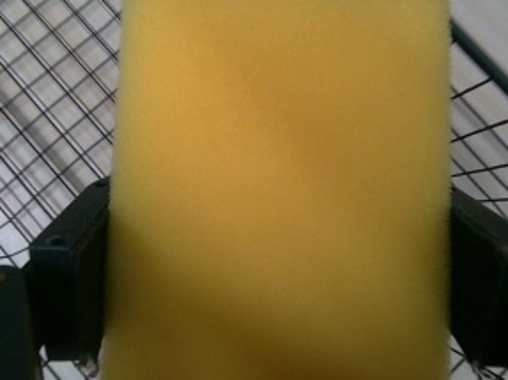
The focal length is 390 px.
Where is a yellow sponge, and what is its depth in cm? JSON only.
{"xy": [280, 175], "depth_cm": 7.2}
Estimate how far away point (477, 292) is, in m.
0.07
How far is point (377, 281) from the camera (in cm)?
7.2
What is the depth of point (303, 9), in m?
0.07
